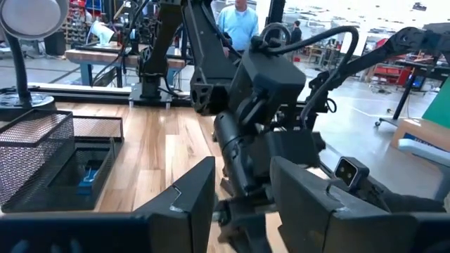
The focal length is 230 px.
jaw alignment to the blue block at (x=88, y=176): Left by 0.231 metres, down by 0.139 metres
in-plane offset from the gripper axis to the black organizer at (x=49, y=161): Left by 0.255 metres, down by 0.094 metres
